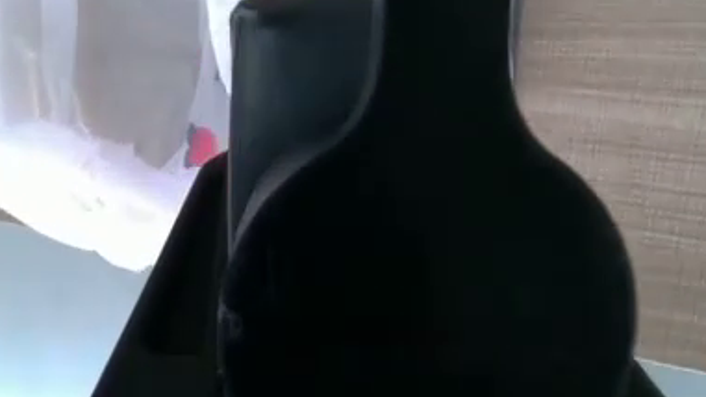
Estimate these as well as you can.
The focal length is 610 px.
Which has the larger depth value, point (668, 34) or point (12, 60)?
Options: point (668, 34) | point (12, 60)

point (12, 60)

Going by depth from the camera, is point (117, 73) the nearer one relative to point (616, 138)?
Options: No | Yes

No

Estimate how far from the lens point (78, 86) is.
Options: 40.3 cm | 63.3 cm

40.3 cm

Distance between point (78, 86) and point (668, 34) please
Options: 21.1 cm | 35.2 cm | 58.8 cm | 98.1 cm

35.2 cm

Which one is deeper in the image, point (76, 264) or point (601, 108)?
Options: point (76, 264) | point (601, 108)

point (76, 264)

